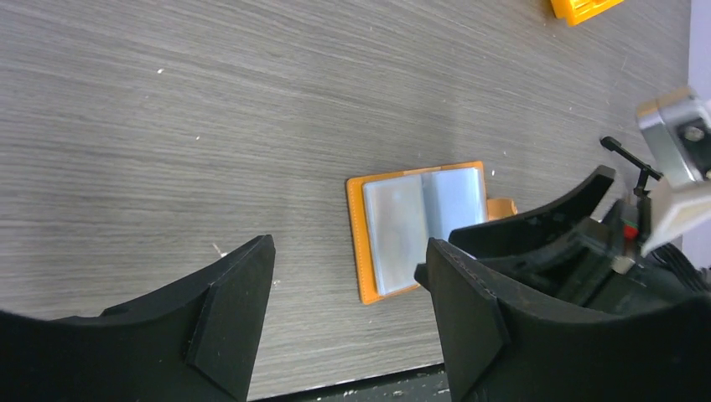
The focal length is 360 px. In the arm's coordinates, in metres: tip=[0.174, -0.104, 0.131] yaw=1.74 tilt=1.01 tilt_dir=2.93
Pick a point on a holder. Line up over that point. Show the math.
Holder: at (419, 226)
Going straight down, the gripper lands at: (260, 232)
Offset right in the picture ≈ 0.139 m
Offset up in the picture ≈ 0.002 m
Picture right, in the arm's axes = (cos(yaw), sin(yaw)) = (cos(1.74), sin(1.74)) = (-0.168, 0.986)
Picture up, in the arm's axes = (-sin(yaw), cos(yaw)) = (-0.986, -0.168)
Move = offset right × picture right + offset up × picture up = 0.139 × (-0.168, 0.986) + 0.002 × (-0.986, -0.168) = (-0.025, 0.137) m
New position = tip + move = (0.174, -0.104) + (-0.025, 0.137) = (0.149, 0.033) m
Distance to move = √((-0.025)² + 0.137²) = 0.139 m
Lined up to begin with (within 0.02 m)? 0.139 ≥ 0.02, so no
